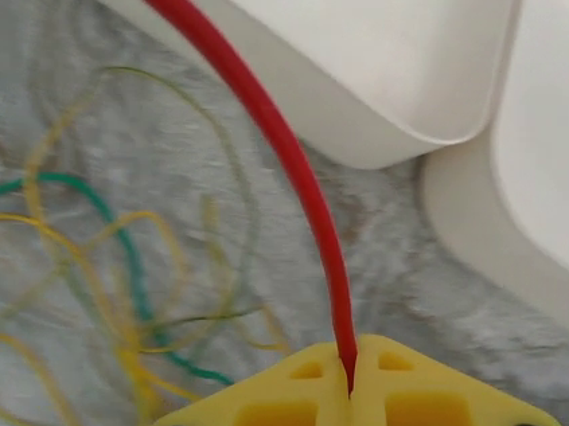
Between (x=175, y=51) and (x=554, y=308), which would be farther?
(x=554, y=308)

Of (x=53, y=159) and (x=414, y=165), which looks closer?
(x=53, y=159)

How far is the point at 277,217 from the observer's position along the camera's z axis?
0.942 feet

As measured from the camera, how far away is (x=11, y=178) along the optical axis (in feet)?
0.769

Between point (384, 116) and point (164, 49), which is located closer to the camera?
point (384, 116)

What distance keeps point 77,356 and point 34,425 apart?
2.7 cm

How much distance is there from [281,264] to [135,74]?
0.401 ft

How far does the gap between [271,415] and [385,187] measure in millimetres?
263

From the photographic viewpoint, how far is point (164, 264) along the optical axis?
255mm

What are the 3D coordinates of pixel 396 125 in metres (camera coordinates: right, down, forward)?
(0.052, -0.041, 0.240)

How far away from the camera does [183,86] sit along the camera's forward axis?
28.0 centimetres

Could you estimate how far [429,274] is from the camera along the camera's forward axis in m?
0.326

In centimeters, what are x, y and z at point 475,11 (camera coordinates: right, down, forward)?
(13.3, -14.1, 34.6)

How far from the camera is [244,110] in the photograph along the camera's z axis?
0.293 metres

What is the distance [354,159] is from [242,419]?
229 millimetres

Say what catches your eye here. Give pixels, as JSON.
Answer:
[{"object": "red cable", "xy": [233, 69]}]

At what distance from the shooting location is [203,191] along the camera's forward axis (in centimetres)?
27.2

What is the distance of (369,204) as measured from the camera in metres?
0.317
